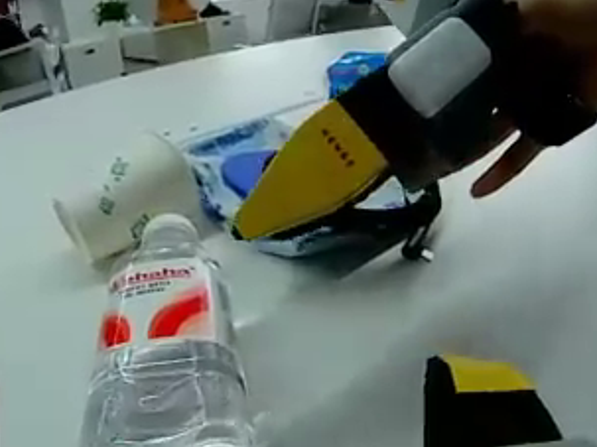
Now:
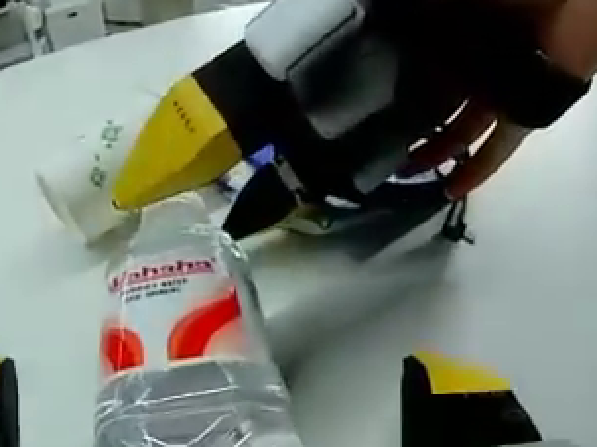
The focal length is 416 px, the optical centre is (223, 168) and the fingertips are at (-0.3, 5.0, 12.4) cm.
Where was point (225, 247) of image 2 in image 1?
[204, 260]
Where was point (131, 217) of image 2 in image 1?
[134, 241]
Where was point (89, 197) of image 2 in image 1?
[99, 223]
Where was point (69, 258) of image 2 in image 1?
[77, 276]
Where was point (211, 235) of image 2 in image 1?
[194, 251]
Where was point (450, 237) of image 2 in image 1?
[411, 257]
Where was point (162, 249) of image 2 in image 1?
[154, 260]
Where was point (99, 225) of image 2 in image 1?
[106, 248]
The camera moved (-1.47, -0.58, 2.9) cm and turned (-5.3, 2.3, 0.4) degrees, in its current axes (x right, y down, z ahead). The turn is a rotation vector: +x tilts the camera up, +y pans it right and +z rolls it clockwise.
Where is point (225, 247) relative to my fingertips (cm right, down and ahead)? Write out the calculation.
Match in image 1: (204, 260)
Lens distortion: small
With the camera's turn undone = (204, 260) rotated by (5.3, -2.3, -0.4) degrees = (188, 221)
Disparity in x = 188 - 225 = -37 px
Pixels from centre = 188 - 223 = -35 px
Depth = (focal length * move right - pixels from centre * move ahead) / disparity = (416 * (-1.47) - (-35) * 2.9) / (-37) = (-611.52 - (-101.5)) / (-37) = -510.02 / (-37) = 13.8 cm
Right of the camera = (x - centre x) * depth / focal length = (225 - 223) * 13.8 / 416 = 0.1 cm
Down from the camera = (y - centre y) * depth / focal length = (247 - 168) * 13.8 / 416 = 2.6 cm
From the fingertips = (right, down, depth) - fingertips = (0.1, 2.6, 13.8) - (-0.3, 5.0, 12.4) = (0.4, -2.4, 1.4) cm
Between the fingers? no
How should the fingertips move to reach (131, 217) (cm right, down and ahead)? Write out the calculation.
Match in image 1: (134, 241)
Lens distortion: small
With the camera's turn undone = (134, 241) rotated by (5.3, -2.3, -0.4) degrees = (118, 203)
Disparity in y = 203 - 217 = -14 px
Pixels from centre = 203 - 168 = 35 px
Depth = (focal length * move down - pixels from centre * move ahead) / disparity = (416 * (-0.58) - 35 * 2.9) / (-14) = (-241.28 - 101.5) / (-14) = -342.78 / (-14) = 24.5 cm
Right of the camera = (x - centre x) * depth / focal length = (131 - 223) * 24.5 / 416 = -5.4 cm
Down from the camera = (y - centre y) * depth / focal length = (217 - 168) * 24.5 / 416 = 2.9 cm
From the fingertips = (right, down, depth) - fingertips = (-5.4, 2.9, 24.5) - (-0.3, 5.0, 12.4) = (-5.1, -2.1, 12.1) cm
Between the fingers? no
